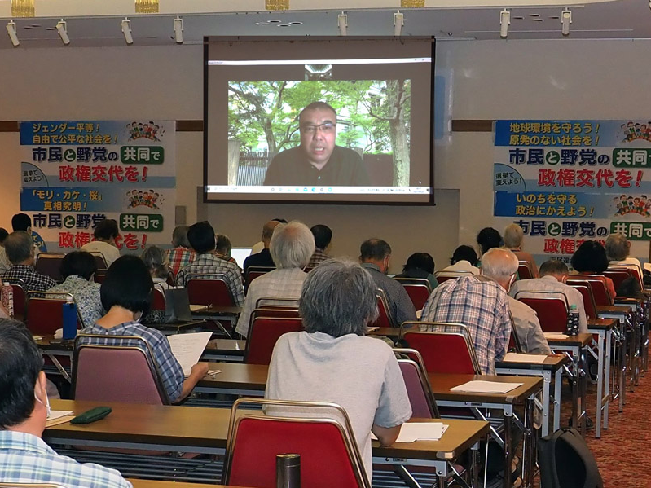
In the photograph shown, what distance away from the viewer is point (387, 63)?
37.1 feet

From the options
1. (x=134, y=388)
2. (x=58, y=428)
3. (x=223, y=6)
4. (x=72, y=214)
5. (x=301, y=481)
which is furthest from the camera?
(x=72, y=214)

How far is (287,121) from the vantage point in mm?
11871

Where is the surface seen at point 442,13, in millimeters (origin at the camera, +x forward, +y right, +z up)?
(9898, 1233, 2441)

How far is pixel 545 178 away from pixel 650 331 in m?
2.23

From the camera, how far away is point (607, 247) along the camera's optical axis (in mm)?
8871

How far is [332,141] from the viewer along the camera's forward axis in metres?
11.8

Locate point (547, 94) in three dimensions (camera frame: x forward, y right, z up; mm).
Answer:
(11301, 2697, 1808)

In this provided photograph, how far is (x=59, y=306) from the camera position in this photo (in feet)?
18.1

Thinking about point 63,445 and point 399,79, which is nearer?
point 63,445

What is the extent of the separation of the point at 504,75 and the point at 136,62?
480cm

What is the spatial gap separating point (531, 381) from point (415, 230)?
8.22 m

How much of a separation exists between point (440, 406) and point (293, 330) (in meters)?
1.07

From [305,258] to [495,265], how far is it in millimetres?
1207

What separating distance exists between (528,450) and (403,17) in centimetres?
672

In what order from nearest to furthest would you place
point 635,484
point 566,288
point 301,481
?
point 301,481, point 635,484, point 566,288

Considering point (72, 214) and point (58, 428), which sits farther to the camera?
point (72, 214)

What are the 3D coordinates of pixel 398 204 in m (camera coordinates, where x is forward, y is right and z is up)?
(11.49, 0.90, 0.48)

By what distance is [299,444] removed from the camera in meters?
2.42

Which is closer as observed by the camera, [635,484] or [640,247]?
[635,484]

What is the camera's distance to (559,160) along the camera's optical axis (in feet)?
37.2

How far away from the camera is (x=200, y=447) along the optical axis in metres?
2.76

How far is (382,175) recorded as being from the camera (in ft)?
37.8
